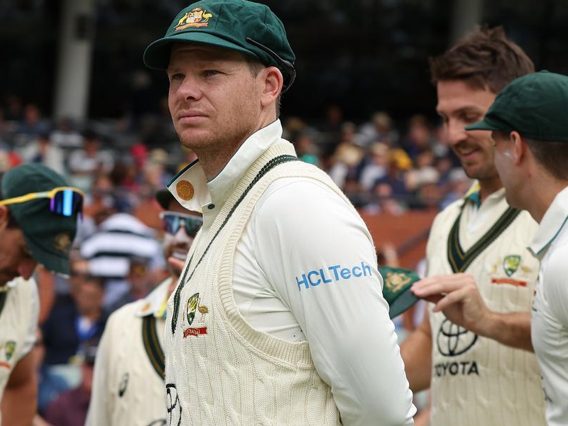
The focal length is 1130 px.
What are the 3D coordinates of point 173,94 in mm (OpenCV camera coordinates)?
(-282, -302, 2875)

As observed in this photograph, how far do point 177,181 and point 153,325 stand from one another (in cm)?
165

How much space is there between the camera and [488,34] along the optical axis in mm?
4522

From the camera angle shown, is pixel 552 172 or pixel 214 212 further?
pixel 552 172

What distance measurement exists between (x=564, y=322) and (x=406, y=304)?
0.62 metres

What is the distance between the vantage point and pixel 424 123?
23.5 meters

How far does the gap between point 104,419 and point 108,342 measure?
1.05 ft

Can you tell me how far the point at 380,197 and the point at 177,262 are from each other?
1150 cm

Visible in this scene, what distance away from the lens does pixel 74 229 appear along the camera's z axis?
4431mm

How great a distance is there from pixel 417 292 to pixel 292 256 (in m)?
1.23

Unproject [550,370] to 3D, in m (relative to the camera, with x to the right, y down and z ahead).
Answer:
(0.83, 0.49, 3.51)

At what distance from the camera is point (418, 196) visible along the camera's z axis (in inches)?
631

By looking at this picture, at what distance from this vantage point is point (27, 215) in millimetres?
4308

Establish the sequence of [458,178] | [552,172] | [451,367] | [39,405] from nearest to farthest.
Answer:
[552,172] < [451,367] < [39,405] < [458,178]

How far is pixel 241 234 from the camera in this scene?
107 inches

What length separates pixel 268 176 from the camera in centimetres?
276

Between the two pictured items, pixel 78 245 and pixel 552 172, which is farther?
pixel 78 245

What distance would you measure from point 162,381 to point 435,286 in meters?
1.27

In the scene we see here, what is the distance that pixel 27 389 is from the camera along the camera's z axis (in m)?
4.89

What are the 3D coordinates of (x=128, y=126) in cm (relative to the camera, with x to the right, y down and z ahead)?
(-298, -165, 2154)

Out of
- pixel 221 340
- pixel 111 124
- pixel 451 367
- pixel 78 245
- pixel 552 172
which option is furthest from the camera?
pixel 111 124

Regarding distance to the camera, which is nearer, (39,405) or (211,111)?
(211,111)

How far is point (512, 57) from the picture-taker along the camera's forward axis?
444 centimetres
